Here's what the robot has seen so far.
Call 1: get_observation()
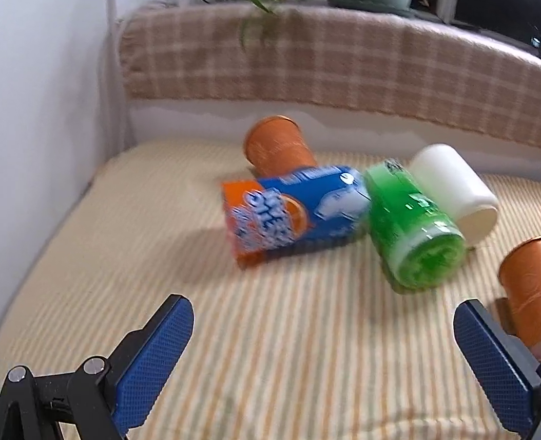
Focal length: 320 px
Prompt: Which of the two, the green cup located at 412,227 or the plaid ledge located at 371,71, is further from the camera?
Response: plaid ledge

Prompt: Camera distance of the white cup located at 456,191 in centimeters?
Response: 25.0

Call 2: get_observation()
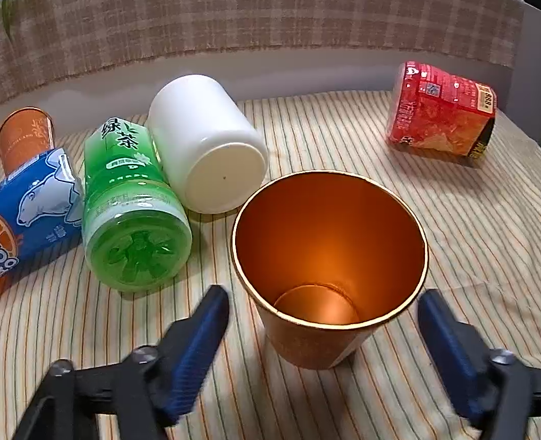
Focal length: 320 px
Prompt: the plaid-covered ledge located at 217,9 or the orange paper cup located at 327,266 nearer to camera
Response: orange paper cup

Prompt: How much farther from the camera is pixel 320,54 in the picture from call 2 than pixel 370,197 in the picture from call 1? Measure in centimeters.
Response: 5.6

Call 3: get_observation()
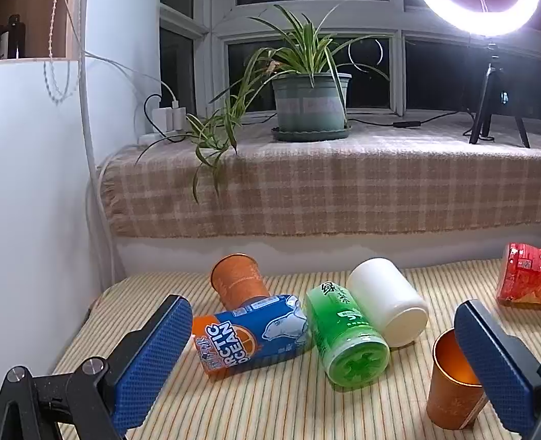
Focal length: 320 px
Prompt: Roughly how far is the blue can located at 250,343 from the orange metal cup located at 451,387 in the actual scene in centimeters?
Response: 19.7

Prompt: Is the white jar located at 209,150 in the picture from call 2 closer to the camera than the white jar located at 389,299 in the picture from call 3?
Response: Yes

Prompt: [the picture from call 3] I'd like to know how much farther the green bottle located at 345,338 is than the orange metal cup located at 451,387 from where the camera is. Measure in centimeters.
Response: 8.8

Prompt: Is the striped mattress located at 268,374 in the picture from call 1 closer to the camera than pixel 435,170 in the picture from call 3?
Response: Yes

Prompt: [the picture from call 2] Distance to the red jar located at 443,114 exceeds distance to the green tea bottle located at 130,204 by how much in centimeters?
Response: 8.3

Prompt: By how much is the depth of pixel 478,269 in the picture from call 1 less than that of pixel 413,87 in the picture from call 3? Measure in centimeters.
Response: 79.3

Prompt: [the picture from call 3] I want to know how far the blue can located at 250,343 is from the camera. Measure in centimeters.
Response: 30.8

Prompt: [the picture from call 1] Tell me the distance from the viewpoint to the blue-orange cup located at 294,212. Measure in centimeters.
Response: 24.9

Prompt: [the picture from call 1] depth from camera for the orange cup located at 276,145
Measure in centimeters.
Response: 32.0

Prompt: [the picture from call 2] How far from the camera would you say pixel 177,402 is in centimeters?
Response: 6.8

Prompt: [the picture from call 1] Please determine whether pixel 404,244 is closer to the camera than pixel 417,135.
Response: Yes

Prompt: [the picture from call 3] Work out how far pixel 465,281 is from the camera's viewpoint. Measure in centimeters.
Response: 41.2

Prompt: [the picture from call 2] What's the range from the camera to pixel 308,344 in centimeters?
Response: 10.4

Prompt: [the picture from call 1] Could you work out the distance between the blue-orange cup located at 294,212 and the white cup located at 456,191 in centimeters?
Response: 14.9

